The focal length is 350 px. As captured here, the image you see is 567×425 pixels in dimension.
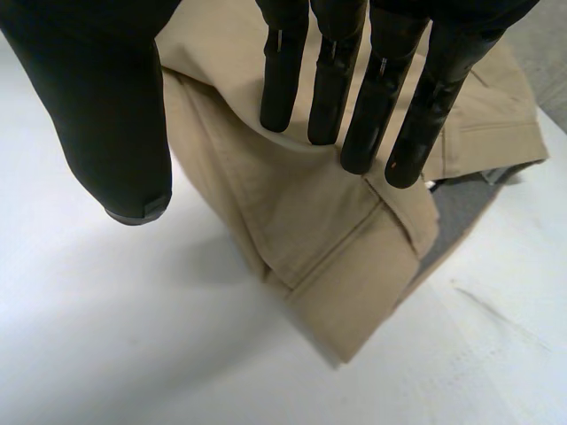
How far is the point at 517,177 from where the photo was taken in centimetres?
38.9

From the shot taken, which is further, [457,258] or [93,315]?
[457,258]

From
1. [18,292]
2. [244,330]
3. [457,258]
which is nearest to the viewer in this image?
[18,292]

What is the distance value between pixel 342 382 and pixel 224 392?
0.059 meters

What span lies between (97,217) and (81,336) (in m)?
0.056

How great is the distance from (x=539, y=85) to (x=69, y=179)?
75.0cm

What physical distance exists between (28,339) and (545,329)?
318 millimetres

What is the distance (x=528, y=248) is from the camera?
1.019 feet

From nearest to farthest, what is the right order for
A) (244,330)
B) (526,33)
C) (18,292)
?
(18,292)
(244,330)
(526,33)

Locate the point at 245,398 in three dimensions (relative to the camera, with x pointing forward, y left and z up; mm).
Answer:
(146, 15, -80)

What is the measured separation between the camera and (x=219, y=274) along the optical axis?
17.6cm

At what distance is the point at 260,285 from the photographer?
7.06 inches

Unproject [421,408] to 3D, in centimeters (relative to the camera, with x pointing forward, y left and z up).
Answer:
(17.7, -7.2, -10.2)

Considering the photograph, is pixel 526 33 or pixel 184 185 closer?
pixel 184 185

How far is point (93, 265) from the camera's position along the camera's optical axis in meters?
0.151

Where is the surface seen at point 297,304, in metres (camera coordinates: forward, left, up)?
(0.177, -0.009, -0.048)

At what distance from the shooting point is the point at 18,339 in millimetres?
126

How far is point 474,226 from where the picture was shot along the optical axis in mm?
294

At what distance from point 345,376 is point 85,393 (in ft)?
0.370

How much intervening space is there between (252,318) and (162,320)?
4.2cm

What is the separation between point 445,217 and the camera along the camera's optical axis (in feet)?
0.925

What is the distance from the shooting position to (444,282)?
0.239 meters

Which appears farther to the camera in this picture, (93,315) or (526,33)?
(526,33)
